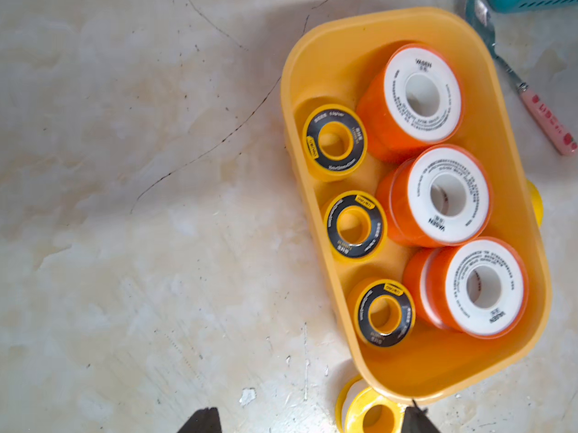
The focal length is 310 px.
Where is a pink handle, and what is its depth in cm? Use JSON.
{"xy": [564, 143], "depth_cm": 29.9}
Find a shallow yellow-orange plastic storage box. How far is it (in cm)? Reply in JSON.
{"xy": [436, 362], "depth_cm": 23.4}
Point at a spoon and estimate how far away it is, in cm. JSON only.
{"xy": [476, 15], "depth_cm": 28.2}
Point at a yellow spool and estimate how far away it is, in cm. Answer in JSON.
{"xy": [369, 414], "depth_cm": 24.8}
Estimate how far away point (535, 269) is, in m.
0.228
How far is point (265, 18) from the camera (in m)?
0.250
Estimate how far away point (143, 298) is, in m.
0.224
